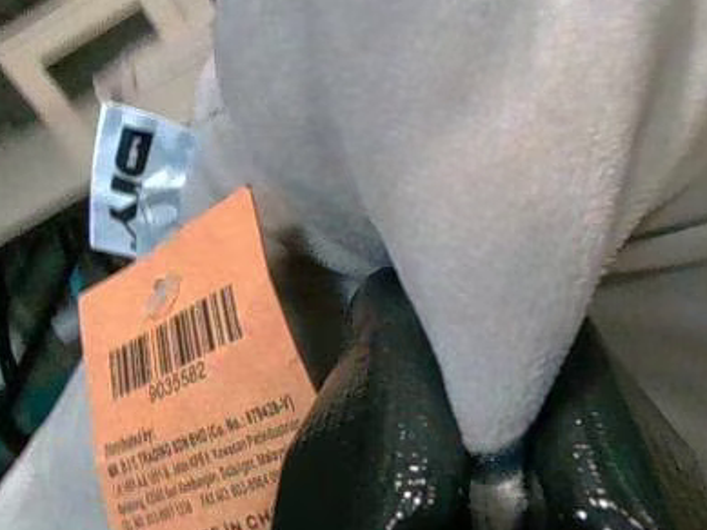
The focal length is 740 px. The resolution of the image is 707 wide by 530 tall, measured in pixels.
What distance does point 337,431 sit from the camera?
64 mm

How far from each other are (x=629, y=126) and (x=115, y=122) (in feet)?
0.30

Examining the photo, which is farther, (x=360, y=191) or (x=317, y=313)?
(x=317, y=313)

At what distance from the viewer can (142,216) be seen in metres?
0.13

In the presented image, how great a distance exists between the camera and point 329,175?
9.7cm

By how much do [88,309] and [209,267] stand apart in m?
0.03

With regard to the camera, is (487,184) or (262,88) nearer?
(487,184)

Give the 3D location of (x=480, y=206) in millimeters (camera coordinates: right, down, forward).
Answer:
(12, -6, 68)

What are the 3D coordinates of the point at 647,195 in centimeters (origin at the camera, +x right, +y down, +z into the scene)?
(3.1, -0.7, 7.5)

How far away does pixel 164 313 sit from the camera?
0.12 metres

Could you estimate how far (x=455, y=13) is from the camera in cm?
7.5

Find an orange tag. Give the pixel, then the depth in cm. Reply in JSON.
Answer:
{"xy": [189, 411], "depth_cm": 11.1}

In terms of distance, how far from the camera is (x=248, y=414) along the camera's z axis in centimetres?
10.6

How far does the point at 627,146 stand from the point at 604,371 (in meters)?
0.02

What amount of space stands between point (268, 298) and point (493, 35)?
50 millimetres

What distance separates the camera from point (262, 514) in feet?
0.34

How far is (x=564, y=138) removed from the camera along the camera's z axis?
0.07 metres
